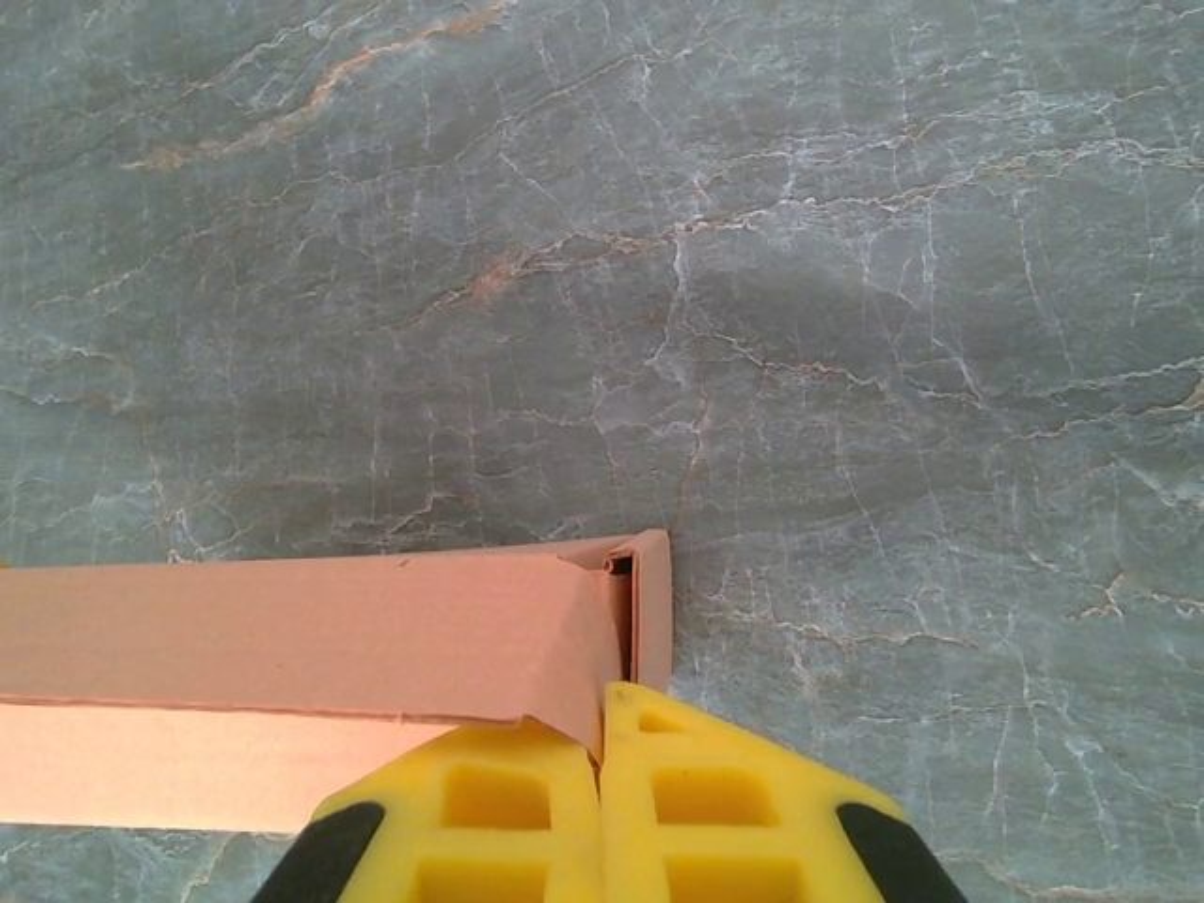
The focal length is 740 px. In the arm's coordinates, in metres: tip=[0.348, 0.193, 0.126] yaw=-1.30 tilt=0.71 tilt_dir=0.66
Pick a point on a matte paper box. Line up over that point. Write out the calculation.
Matte paper box: at (219, 695)
Where the gripper would land: (741, 652)
Offset right in the picture ≈ -0.045 m
Offset up in the picture ≈ 0.004 m
Picture right, in the arm's axes = (cos(yaw), sin(yaw)) = (cos(-1.30), sin(-1.30)) = (0.267, -0.964)
Picture up, in the arm's axes = (-sin(yaw), cos(yaw)) = (0.964, 0.267)
Move = offset right · picture right + offset up · picture up = -0.045 · (0.267, -0.964) + 0.004 · (0.964, 0.267) = (-0.008, 0.044) m
Goal = tip + move = (0.348, 0.193) + (-0.008, 0.044) = (0.340, 0.237) m
Length of the move = √((-0.008)² + 0.044²) = 0.045 m
Lined up before the move (within 0.02 m)? 0.045 ≥ 0.02, so no
